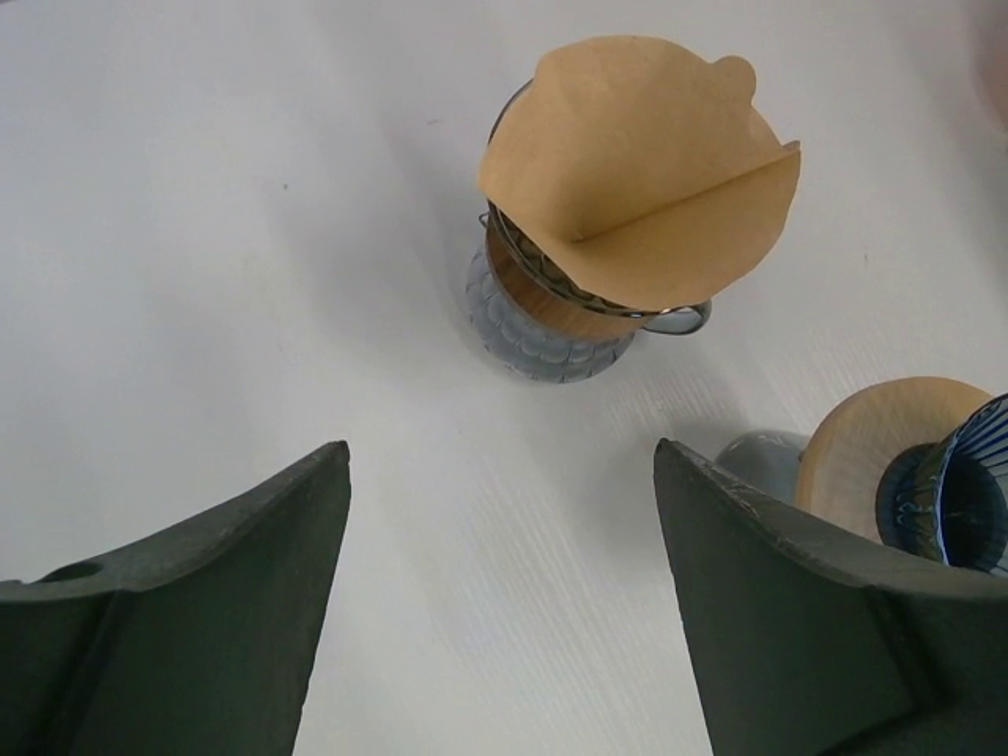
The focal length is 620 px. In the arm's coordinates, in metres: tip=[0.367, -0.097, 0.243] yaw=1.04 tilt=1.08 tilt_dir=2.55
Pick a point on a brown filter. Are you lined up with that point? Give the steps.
Brown filter: pixel (635, 161)
Going straight down, the gripper lands at: (466, 484)
Error right in the image ~ 0.064 m
Error up in the image ~ 0.129 m
Image right, in the arm's axes = (cos(yaw), sin(yaw)) = (cos(1.04), sin(1.04)) = (0.506, 0.862)
Image up, in the arm's axes = (-sin(yaw), cos(yaw)) = (-0.862, 0.506)
Move = error right * image right + error up * image up = 0.064 * (0.506, 0.862) + 0.129 * (-0.862, 0.506) = (-0.079, 0.120) m
Target = tip + move = (0.367, -0.097) + (-0.079, 0.120) = (0.288, 0.023) m
Length of the move = sqrt((-0.079)**2 + 0.120**2) = 0.144 m
Lined up (within 0.02 m)? 0.144 >= 0.02, so no
